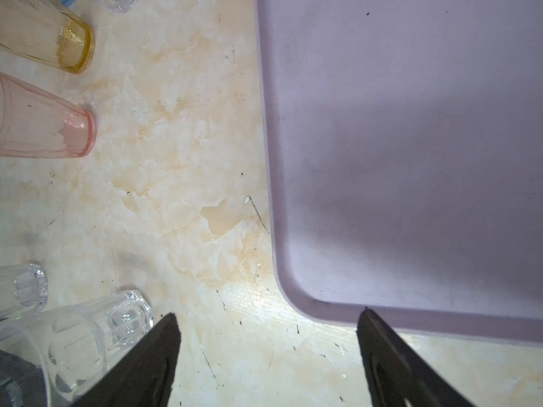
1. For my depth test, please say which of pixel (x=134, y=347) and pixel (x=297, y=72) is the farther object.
pixel (x=297, y=72)
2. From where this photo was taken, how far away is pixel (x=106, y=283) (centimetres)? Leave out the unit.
25.9
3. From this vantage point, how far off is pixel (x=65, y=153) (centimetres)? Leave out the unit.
24.6
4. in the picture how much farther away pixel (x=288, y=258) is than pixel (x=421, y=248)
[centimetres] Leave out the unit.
3.1
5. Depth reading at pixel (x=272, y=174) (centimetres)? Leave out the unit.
17.8
